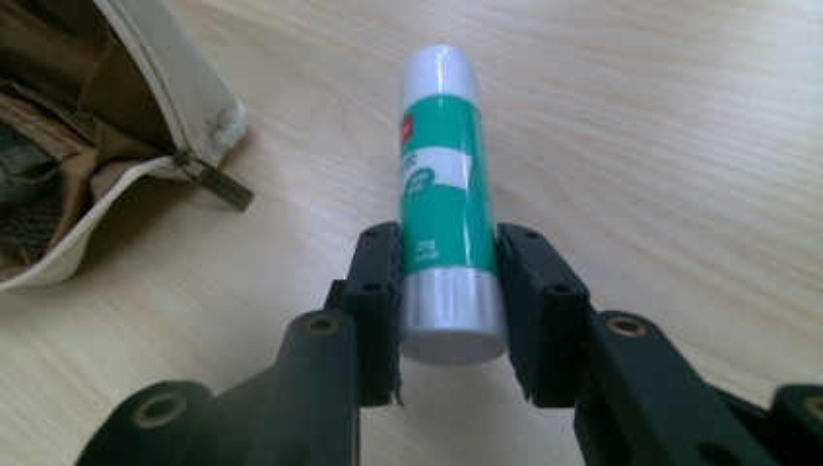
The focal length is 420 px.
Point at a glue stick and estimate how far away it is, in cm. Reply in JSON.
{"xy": [453, 313], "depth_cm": 8.3}
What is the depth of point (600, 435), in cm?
6.7
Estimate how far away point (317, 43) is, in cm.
22.8
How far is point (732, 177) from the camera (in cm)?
16.7
